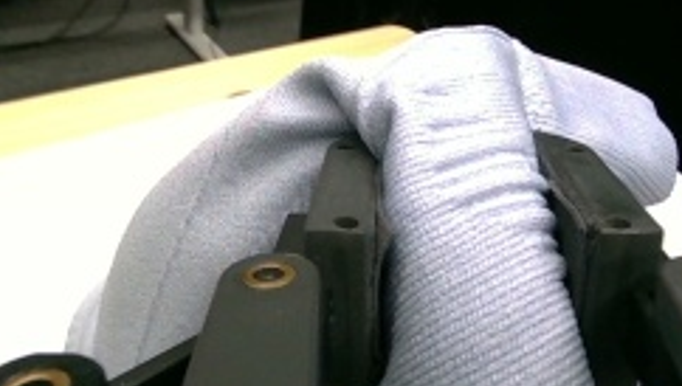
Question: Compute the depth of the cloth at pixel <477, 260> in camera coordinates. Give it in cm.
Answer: Relative to the camera, the cloth at pixel <477, 260> sits at a depth of 8.2cm.

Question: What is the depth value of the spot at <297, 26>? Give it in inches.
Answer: Relative to the camera, the spot at <297, 26> sits at a depth of 82.9in.

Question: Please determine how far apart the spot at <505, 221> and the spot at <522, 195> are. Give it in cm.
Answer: In the real scene, the spot at <505, 221> and the spot at <522, 195> are separated by 0.5cm, point to point.

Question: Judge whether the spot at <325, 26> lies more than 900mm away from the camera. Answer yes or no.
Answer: yes

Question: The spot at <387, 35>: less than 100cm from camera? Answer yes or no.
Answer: yes

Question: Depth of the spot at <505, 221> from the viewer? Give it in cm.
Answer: Seen from the camera, the spot at <505, 221> lies at a depth of 8.5cm.

